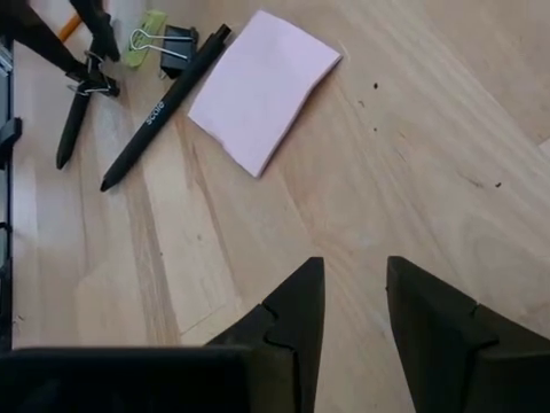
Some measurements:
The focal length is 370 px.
### The black pen located at x=213, y=47: offset from the fingertips, in the hand frame? Roughly is fine. Tell me briefly.
3 in to the left, 3 in up and 6 in forward.

